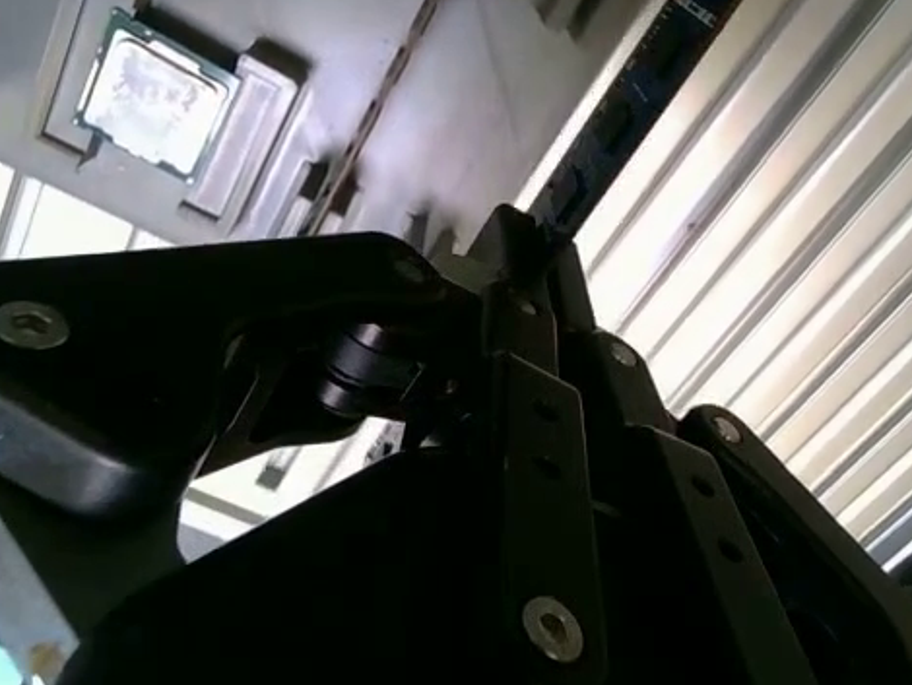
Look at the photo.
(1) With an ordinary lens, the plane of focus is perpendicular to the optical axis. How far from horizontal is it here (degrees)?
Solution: 33°.
